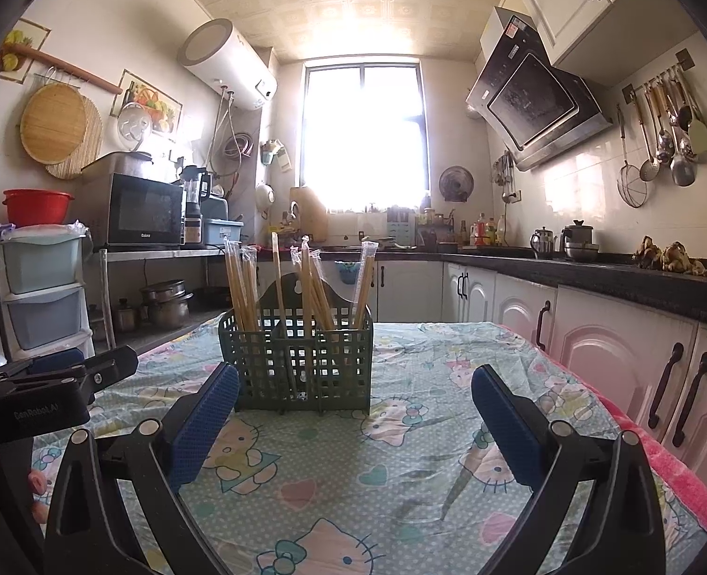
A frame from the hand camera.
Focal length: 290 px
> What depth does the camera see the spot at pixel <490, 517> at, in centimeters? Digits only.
14
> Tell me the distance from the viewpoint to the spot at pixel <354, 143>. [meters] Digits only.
2.33
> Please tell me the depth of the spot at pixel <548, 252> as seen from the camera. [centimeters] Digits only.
106
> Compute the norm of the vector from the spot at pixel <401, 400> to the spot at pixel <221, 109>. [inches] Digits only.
86
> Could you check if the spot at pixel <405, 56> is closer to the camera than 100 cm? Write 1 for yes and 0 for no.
0
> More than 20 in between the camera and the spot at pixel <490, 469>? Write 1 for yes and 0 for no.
0
